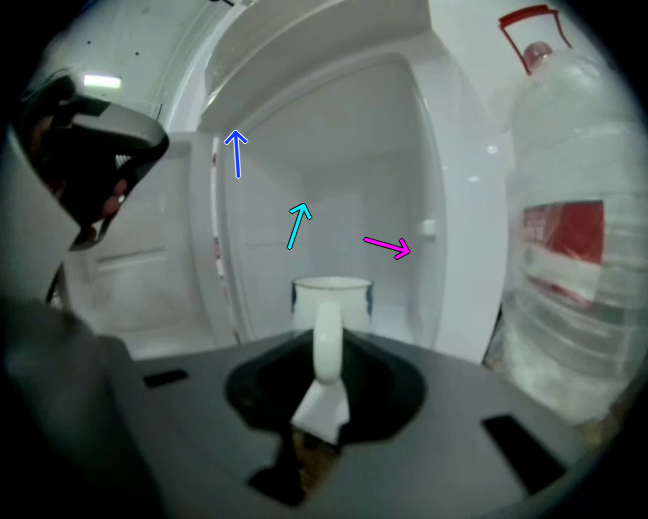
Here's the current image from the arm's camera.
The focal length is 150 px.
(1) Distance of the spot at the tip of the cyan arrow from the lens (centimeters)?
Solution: 30.3 cm
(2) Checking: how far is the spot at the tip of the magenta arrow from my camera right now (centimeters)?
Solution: 23.0 cm
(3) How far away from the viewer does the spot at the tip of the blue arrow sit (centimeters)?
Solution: 15.1 cm
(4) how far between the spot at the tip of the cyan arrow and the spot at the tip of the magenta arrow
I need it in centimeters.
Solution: 21.7 cm
